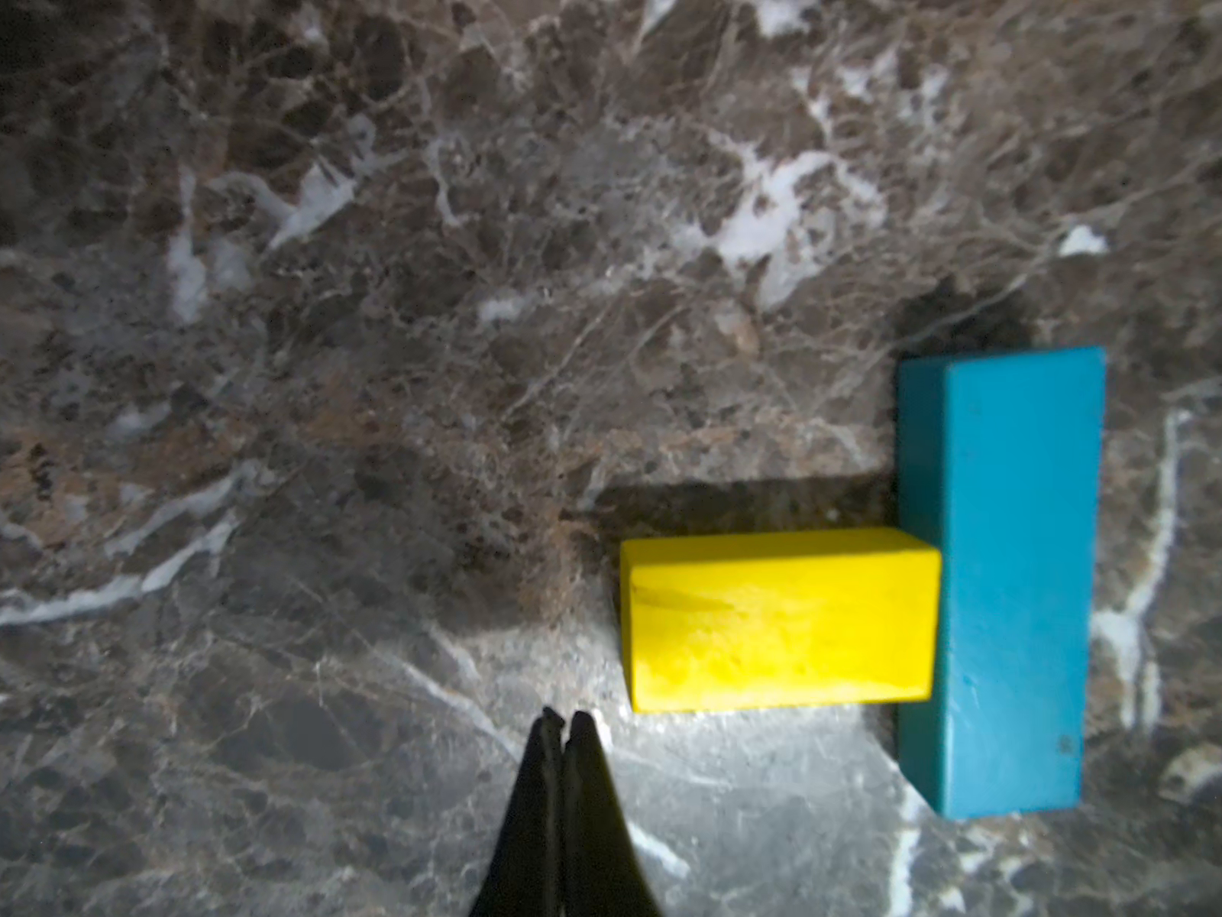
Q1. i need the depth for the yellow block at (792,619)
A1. 100 millimetres

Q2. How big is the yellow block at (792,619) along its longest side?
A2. 61 millimetres

